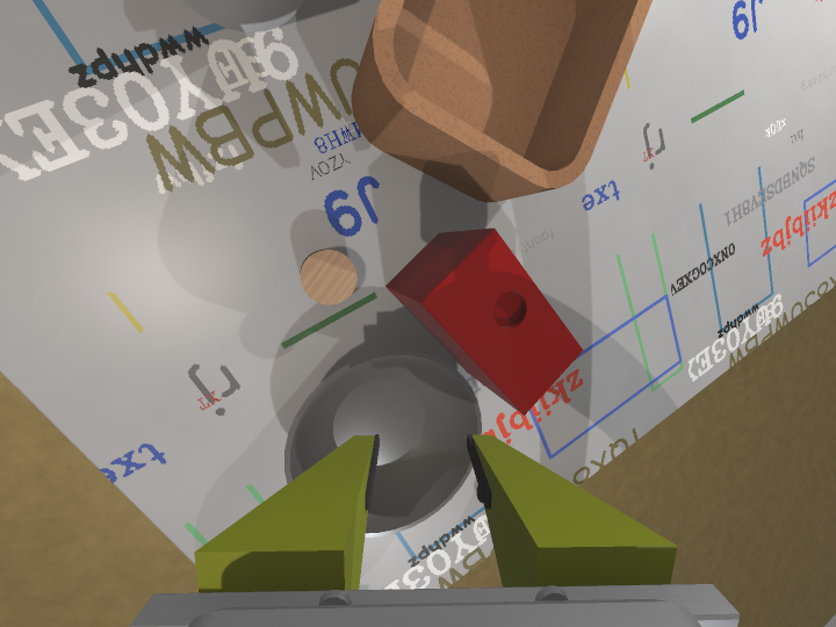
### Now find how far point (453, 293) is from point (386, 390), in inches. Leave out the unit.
3.9

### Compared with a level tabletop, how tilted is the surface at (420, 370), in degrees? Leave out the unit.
48

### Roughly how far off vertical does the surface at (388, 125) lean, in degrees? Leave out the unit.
0

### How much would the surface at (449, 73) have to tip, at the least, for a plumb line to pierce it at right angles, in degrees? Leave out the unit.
0

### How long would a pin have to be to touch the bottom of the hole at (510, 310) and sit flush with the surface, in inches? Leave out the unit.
0.2

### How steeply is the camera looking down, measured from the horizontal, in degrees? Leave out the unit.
68

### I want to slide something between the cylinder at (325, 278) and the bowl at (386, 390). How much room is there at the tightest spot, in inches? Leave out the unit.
1.3

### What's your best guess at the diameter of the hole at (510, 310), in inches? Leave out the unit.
0.8

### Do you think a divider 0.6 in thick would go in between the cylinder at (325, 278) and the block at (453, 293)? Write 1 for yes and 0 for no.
1

